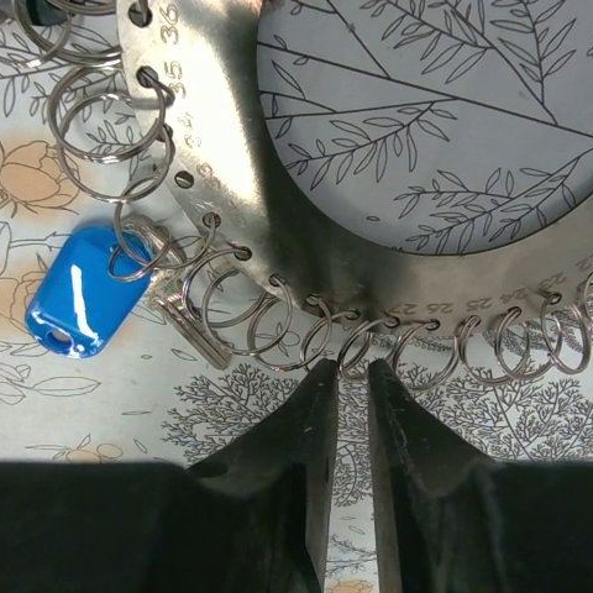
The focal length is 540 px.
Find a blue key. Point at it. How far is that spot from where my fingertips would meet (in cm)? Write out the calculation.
Where the fingertips would meet: pixel (351, 368), depth ≈ 14.9 cm
Blue key: pixel (82, 303), depth ≈ 13.9 cm
Ahead = object depth − fingertip depth = 13.9 − 14.9 = -1.0 cm
Right of the fingertips ≈ -7.0 cm
Down from the fingertips ≈ -1.8 cm
Total distance = √(ahead² + right² + down²) = √((-1.0)² + (-7.0)² + (-1.8)²) = 7.3 cm
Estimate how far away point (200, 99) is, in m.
0.113
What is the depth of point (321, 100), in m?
0.116
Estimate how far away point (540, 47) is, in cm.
11.2
